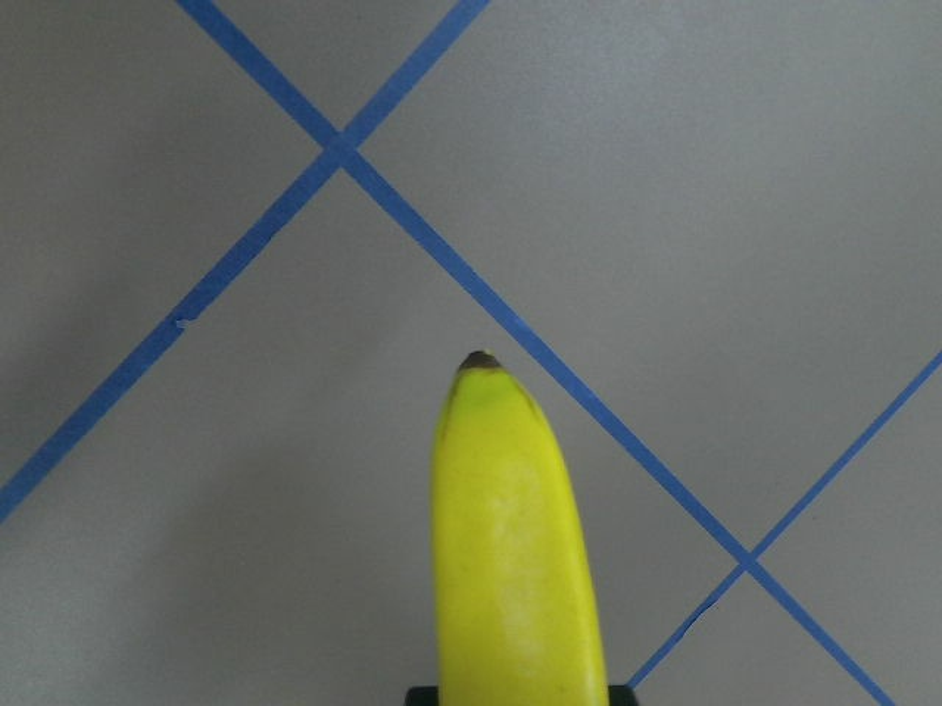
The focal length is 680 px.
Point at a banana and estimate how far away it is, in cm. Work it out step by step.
Pixel: (515, 596)
Edge pixels: (433, 533), (580, 527)
Span in the image = sqrt((580 - 433)^2 + (533 - 527)^2) = 147 px
True span ≈ 3.3 cm
Distance = focal length * true span / span in the image = 680 * 3.3 / 147 = 15.3 cm
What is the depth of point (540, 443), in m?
0.159
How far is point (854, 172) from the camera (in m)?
0.404
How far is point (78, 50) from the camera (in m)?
0.259
